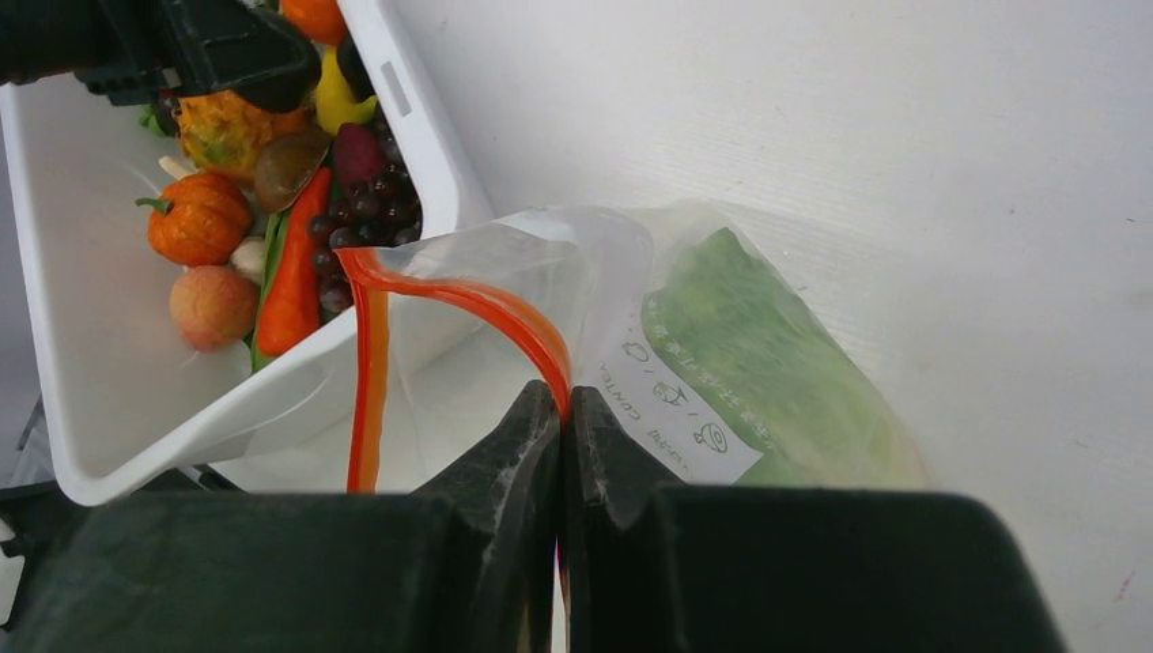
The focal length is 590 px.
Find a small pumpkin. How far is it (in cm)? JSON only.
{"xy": [201, 214], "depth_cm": 45.3}
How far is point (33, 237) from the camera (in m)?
0.411
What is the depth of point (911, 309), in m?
0.331
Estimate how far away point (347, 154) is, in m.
0.418
